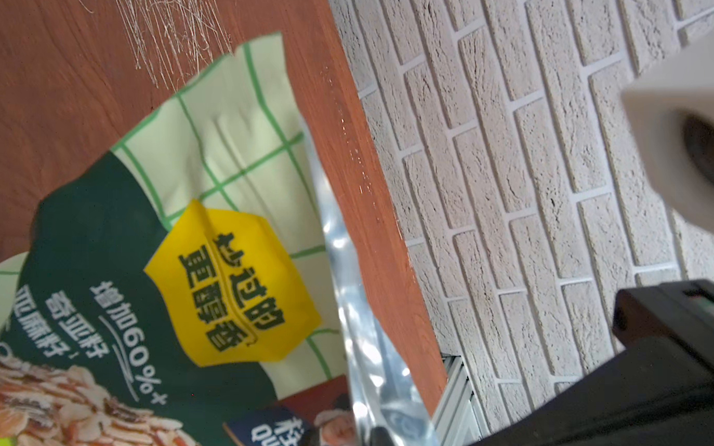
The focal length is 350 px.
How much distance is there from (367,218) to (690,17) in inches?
16.64

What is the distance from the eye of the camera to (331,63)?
530mm

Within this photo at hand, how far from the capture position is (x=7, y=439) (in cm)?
12.6

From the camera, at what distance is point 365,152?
1.768 feet

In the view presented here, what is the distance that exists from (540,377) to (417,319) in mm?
238

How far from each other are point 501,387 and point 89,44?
27.73 inches

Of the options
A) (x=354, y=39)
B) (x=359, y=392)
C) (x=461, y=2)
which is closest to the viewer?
(x=359, y=392)

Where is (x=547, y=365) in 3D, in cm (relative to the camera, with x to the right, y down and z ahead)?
(31.5, 22.3, 57.5)

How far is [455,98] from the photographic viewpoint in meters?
0.55

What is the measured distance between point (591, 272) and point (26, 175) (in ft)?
2.04

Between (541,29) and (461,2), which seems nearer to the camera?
(541,29)

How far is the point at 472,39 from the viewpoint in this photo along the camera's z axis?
0.52 m

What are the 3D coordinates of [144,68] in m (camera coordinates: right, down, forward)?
(-0.168, -0.114, 0.278)

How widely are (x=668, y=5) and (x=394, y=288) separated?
1.477 ft

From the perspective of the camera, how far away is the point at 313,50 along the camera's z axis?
1.625ft

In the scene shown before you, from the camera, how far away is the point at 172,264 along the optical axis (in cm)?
10.8

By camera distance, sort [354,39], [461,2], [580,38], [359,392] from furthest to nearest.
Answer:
[354,39], [461,2], [580,38], [359,392]

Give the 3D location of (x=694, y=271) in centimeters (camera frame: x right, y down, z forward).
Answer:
(43.2, 6.0, 45.7)

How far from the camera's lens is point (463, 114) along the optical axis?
545 mm

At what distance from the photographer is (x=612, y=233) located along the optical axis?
1.601 feet

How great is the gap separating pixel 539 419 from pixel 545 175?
0.47 m

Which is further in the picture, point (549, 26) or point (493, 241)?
point (493, 241)

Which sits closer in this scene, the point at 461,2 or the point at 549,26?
the point at 549,26
